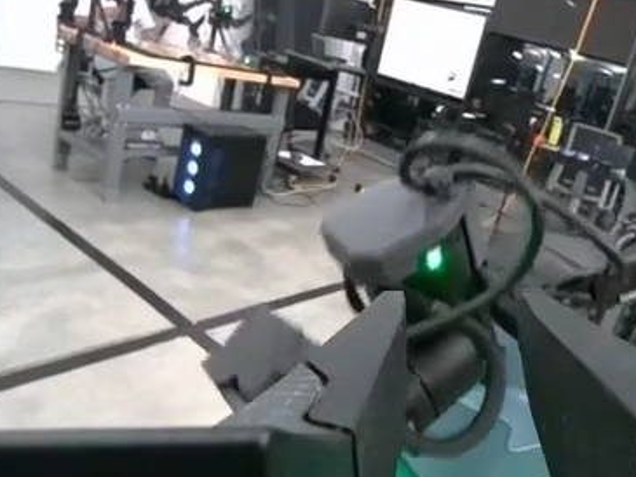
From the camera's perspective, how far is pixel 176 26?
3.536 m

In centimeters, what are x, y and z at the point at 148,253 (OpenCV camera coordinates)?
(-77.6, 6.7, 282.0)

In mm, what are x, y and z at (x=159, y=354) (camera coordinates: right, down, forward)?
(-536, 401, 2085)

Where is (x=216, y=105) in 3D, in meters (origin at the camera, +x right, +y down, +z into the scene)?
(-0.661, -0.901, 3.936)

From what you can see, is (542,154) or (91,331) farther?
(542,154)

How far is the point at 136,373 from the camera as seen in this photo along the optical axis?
196.2cm

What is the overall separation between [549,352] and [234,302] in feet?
8.188

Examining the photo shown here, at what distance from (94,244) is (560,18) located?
12.863ft

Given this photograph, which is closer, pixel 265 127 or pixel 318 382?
pixel 318 382

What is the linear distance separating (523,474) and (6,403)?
64.39 inches

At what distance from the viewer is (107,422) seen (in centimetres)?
172.8

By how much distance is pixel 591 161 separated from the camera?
11.735ft

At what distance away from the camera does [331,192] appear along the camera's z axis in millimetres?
4371

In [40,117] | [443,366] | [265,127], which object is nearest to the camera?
[443,366]

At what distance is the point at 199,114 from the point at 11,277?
61.31 inches

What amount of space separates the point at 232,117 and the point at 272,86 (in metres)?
0.323

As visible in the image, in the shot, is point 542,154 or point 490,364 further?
point 542,154

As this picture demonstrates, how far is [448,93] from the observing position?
16.886ft

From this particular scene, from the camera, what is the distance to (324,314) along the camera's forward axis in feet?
8.491

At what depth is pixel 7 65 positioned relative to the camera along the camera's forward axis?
5.361 metres

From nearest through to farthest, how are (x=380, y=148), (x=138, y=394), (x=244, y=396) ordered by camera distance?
(x=244, y=396) → (x=138, y=394) → (x=380, y=148)

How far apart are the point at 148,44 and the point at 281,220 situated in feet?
4.101

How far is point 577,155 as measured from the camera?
3.625m
